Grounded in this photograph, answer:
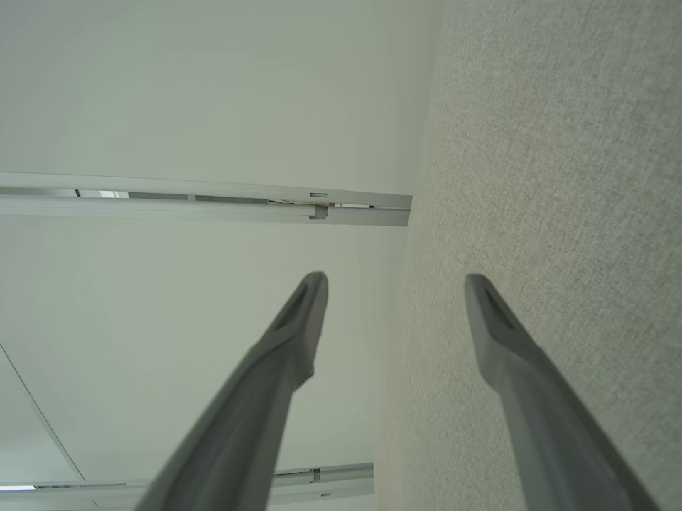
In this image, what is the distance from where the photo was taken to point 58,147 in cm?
67.9

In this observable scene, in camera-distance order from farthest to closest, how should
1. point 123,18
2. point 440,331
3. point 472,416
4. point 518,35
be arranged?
point 123,18, point 440,331, point 472,416, point 518,35

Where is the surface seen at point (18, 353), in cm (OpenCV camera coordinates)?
(-73.8, 22.5, 86.4)

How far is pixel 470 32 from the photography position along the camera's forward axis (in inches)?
9.95

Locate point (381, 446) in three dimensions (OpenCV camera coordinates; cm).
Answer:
(6.7, 31.6, 57.5)

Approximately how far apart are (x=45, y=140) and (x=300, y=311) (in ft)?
2.653

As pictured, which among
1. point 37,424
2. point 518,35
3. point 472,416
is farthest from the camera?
point 37,424

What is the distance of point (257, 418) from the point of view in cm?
6.9

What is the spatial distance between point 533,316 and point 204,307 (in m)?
0.782

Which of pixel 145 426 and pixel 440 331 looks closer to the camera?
pixel 440 331

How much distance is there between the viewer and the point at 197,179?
71.8 cm

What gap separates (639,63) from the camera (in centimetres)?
11.1

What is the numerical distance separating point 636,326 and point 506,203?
0.099 meters

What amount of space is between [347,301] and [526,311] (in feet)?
2.349

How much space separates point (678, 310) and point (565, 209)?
0.063 meters

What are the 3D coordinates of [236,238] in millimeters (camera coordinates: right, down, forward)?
(-216, -37, 769)

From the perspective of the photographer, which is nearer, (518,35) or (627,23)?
(627,23)

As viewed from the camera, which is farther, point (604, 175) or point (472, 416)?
point (472, 416)

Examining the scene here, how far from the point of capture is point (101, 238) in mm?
732

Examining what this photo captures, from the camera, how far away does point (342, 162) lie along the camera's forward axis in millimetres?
704

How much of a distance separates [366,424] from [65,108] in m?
1.089

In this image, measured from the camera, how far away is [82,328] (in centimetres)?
83.5

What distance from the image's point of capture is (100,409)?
0.978 m
